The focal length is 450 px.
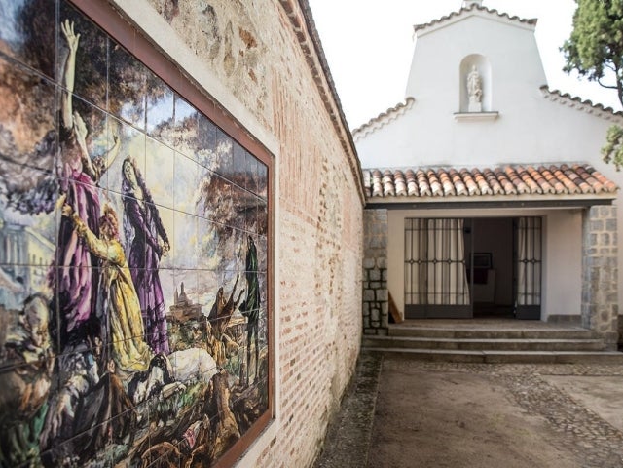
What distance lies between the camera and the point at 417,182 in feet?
32.8

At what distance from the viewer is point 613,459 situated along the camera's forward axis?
4.37m

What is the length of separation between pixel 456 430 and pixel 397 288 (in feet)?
18.4

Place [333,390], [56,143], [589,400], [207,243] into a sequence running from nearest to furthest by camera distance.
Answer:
1. [56,143]
2. [207,243]
3. [333,390]
4. [589,400]

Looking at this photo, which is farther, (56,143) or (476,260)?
(476,260)

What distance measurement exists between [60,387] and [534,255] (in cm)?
1142

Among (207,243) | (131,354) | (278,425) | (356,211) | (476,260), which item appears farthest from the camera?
(476,260)

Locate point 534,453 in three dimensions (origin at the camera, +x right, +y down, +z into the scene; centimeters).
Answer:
(222, 218, 446)

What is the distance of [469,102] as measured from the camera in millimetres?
11238

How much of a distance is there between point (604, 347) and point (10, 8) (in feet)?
33.9

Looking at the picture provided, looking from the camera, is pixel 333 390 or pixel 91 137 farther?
pixel 333 390

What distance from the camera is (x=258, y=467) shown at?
2155mm

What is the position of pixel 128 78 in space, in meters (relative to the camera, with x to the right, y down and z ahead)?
(-0.47, -0.40, 1.17)

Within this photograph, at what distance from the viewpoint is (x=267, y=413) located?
235 cm

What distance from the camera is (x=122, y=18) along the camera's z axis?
1.13 m

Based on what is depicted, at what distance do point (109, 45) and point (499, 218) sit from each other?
13774mm

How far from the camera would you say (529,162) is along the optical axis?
10711 millimetres

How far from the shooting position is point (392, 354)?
8.72 m

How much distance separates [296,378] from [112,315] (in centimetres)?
219

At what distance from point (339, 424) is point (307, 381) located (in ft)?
6.38

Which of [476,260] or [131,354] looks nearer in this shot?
[131,354]

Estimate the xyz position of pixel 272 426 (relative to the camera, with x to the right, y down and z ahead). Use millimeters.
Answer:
(-208, 1017, 2400)

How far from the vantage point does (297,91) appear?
314cm
